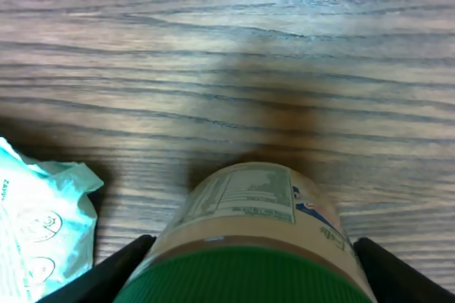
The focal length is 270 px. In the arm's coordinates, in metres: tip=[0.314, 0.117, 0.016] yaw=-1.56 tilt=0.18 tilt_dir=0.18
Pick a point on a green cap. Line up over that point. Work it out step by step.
Green cap: at (229, 273)
Going straight down, the gripper lands at: (259, 214)
Gap right in the picture ~ -0.005 m
Gap up in the picture ~ 0.019 m (measured parallel to the ground, though from here the point appears below the landing spot)
Picture right, in the arm's axes = (cos(yaw), sin(yaw)) = (cos(-1.56), sin(-1.56)) = (0.011, -1.000)
Picture up, in the arm's axes = (-sin(yaw), cos(yaw)) = (1.000, 0.011)
Move = gap right * picture right + gap up * picture up = -0.005 * (0.011, -1.000) + 0.019 * (1.000, 0.011) = (0.019, 0.005) m
Target = tip + move = (0.314, 0.117) + (0.019, 0.005) = (0.333, 0.122) m
Distance to move = sqrt(0.019**2 + 0.005**2) = 0.01965 m
Lined up already (within 0.02 m)? 0.01965 < 0.02, so yes
